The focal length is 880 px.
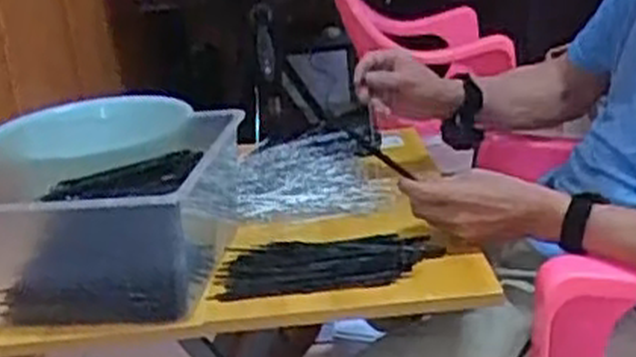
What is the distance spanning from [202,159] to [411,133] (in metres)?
0.37

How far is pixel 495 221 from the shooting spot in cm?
93.1

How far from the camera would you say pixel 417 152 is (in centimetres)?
120.1

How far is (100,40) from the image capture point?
1.99 meters

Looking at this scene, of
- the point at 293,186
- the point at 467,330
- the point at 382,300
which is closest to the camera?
the point at 382,300

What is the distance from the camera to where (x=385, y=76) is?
1.01m

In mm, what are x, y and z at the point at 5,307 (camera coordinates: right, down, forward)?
(-309, 128, 854)

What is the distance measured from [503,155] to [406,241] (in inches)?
11.92

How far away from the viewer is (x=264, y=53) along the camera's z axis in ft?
5.08

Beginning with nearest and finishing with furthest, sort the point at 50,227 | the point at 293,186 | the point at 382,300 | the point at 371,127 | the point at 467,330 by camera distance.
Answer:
the point at 50,227 < the point at 382,300 < the point at 467,330 < the point at 293,186 < the point at 371,127

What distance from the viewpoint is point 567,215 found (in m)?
0.93

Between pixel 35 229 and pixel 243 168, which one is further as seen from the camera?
pixel 243 168

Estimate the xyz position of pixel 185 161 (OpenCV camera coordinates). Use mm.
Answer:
(-149, -20, 991)

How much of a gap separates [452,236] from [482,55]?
2.897 feet

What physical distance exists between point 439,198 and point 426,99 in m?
0.18

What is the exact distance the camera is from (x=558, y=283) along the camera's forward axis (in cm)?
88.8

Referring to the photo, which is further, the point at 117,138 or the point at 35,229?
the point at 117,138

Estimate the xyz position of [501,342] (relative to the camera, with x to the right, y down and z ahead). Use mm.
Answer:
(199, 178, 966)

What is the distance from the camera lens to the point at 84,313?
0.85 meters

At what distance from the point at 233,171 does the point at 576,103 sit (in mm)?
514

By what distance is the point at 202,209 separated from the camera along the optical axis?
1017 millimetres

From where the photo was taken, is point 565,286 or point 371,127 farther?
point 371,127

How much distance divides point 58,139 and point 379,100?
43.2cm
